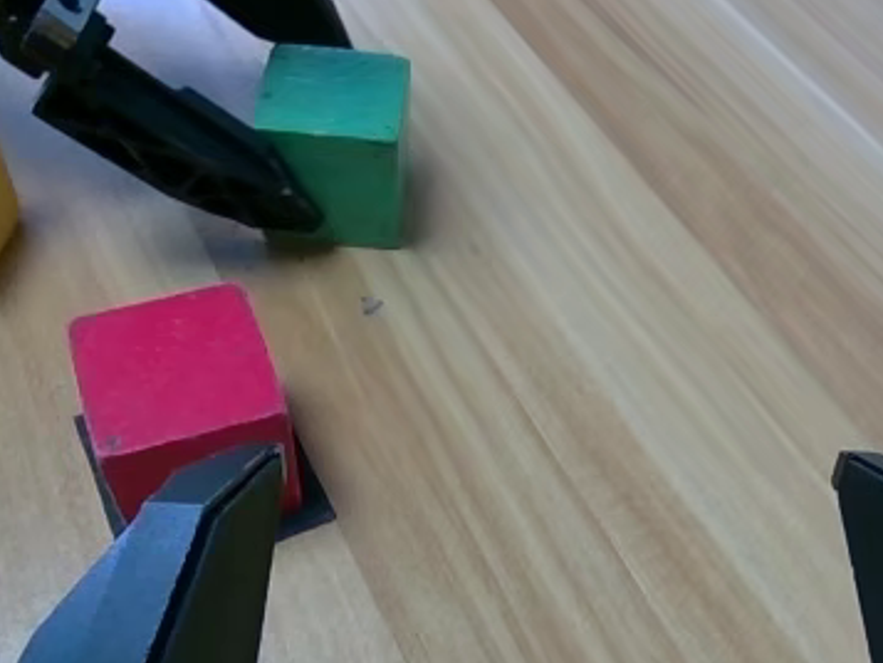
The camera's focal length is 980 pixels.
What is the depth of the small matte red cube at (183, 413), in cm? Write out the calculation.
True span ~ 3.9 cm
Opposite edges: (91, 435), (281, 391)
Span in the image = sqrt((281 - 91)**2 + (435 - 391)**2) = 195 px
Depth = focal length * true span / span in the image = 980 * 3.9 / 195 = 19.6 cm
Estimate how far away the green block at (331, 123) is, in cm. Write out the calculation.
True span ~ 5.3 cm
Opposite edges: (325, 242), (335, 51)
Span in the image = sqrt((335 - 325)**2 + (242 - 51)**2) = 191 px
Depth = focal length * true span / span in the image = 980 * 5.3 / 191 = 27.2 cm
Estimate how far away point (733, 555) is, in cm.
23.6
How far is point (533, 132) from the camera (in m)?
0.322
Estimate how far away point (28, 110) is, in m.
0.310
